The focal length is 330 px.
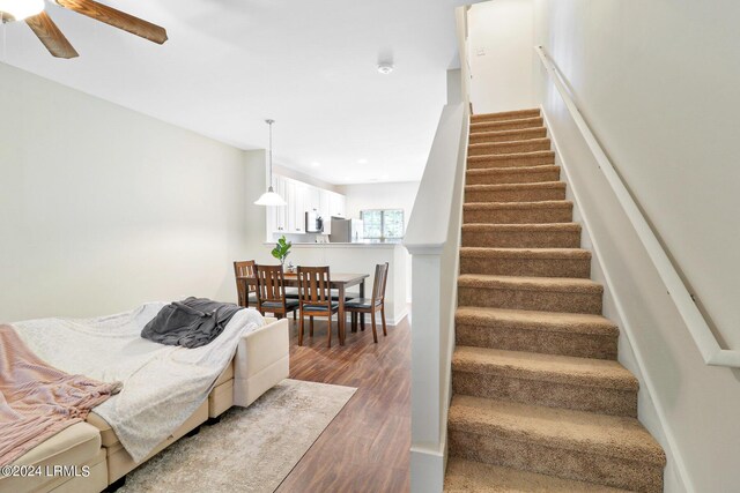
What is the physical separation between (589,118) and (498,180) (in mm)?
881

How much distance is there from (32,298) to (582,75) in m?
4.80

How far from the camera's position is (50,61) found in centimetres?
279

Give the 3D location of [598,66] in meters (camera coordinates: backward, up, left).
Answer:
(-2.03, 1.10, -1.40)

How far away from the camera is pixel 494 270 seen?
221 centimetres

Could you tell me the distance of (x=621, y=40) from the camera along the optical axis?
5.61 feet

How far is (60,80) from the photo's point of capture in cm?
310

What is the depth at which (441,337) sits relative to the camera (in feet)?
4.62

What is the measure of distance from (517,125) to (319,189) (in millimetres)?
4702

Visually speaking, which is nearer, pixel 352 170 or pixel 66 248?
pixel 66 248

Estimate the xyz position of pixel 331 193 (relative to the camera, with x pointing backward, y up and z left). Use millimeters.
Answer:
(-8062, 1290, 939)

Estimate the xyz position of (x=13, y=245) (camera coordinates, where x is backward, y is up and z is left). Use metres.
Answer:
(-2.80, 0.01, 3.00)

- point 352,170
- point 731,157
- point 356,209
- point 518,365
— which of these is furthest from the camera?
point 356,209

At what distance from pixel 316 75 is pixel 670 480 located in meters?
3.46

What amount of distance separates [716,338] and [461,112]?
1.75 meters

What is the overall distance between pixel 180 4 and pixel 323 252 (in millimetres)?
3676

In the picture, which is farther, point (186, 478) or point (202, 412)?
point (202, 412)

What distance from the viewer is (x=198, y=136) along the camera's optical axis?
15.5 feet

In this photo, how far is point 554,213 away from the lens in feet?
8.00

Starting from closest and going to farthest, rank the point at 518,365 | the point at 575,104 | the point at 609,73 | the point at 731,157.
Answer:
the point at 731,157 < the point at 518,365 < the point at 609,73 < the point at 575,104

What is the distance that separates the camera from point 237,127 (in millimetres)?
4480

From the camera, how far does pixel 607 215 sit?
184cm

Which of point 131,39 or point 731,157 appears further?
point 131,39
